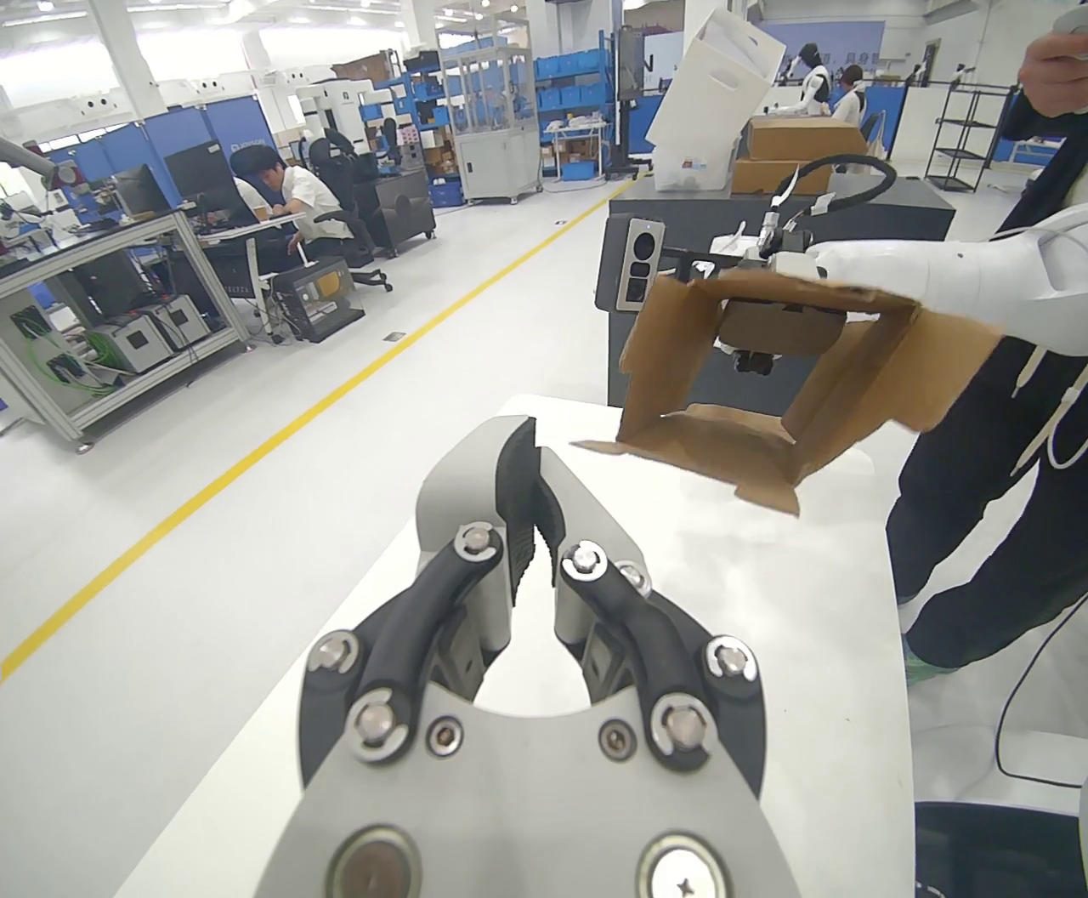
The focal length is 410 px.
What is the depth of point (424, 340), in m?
2.540
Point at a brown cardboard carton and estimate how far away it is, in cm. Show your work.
Location: (776, 139)
Edges: (746, 137), (863, 139)
Size in the image = sqrt((863 - 746)^2 + (139 - 137)^2) = 117 px
Real size: about 23.9 cm
Distance = focal length * real size / size in the image = 410 * 23.9 / 117 = 83.8 cm
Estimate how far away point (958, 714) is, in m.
0.838
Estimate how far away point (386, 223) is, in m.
3.793
